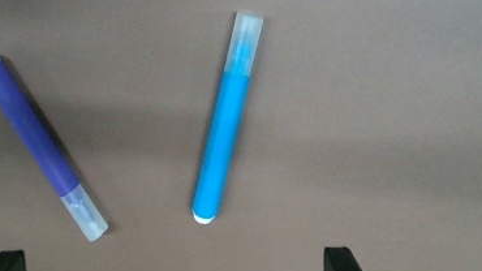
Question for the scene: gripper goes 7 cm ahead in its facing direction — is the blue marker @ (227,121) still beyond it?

yes

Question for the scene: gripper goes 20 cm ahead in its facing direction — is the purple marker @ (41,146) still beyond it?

no

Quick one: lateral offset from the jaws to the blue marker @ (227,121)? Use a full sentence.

Centering the tool tip on the blue marker @ (227,121) calls for a sideways translation of 2.3 cm right.

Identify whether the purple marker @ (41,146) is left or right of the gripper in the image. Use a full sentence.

For alignment with the purple marker @ (41,146), the direction of travel is left.

